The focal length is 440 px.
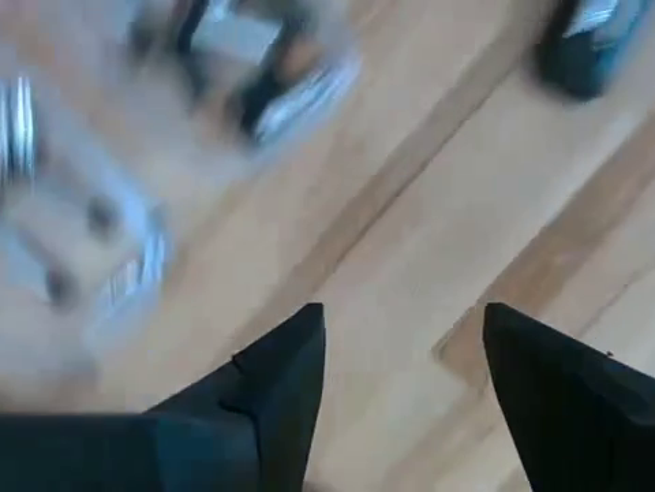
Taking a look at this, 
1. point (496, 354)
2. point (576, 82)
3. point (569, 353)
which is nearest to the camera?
point (569, 353)

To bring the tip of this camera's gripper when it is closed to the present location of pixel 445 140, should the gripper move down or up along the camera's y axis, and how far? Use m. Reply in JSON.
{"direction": "up", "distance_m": 0.075}

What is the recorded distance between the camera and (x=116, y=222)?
24.0cm

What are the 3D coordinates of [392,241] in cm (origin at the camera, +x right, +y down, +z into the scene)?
(3.5, -0.3, 23.4)

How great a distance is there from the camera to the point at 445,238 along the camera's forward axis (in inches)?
9.17

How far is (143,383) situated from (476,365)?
0.187 metres

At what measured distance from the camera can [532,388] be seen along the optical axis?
0.079 m

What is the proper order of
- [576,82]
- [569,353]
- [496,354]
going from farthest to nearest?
1. [576,82]
2. [496,354]
3. [569,353]

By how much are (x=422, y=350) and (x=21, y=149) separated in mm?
231

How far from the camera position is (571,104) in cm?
21.8

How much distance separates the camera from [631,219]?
226mm

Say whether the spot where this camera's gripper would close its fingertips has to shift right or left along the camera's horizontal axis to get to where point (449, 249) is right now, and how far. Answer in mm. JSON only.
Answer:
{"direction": "right", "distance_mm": 46}

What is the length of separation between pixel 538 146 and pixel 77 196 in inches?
9.47

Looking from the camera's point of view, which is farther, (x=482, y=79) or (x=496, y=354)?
(x=482, y=79)

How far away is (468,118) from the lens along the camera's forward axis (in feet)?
0.730

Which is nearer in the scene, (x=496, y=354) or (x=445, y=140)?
(x=496, y=354)

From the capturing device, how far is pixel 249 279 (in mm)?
242

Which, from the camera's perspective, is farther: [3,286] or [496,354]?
[3,286]

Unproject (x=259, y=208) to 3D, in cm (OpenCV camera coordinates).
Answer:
(-3.5, -2.0, 23.6)

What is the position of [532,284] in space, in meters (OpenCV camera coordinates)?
(0.114, 0.021, 0.234)

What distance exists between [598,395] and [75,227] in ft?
0.821

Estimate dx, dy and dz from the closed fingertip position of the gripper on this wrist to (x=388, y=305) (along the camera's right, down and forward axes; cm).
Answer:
(1.3, 1.3, 13.2)

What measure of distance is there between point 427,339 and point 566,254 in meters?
0.090

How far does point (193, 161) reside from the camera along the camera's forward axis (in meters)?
0.233

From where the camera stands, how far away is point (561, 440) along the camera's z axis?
0.069 m

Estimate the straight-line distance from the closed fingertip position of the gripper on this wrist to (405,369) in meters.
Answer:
0.148

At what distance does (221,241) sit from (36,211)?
0.096 meters
